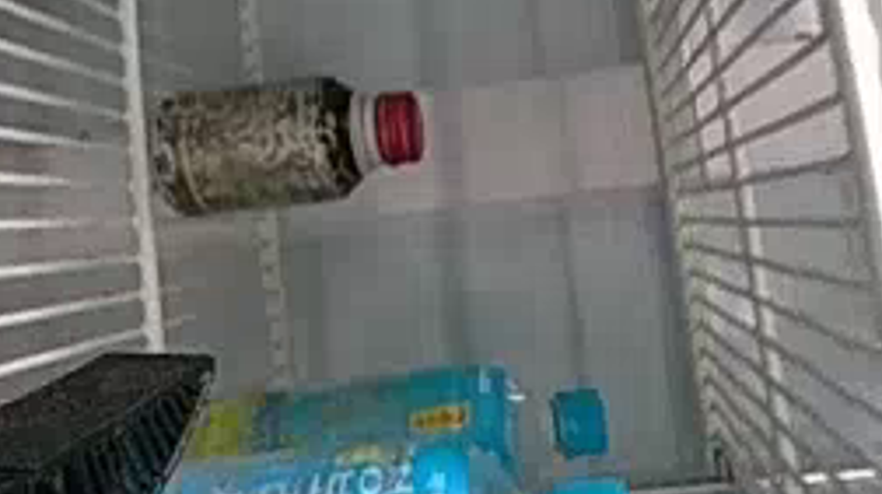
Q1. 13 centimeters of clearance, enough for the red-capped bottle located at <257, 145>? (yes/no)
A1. Yes

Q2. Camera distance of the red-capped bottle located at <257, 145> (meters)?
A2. 0.363 meters

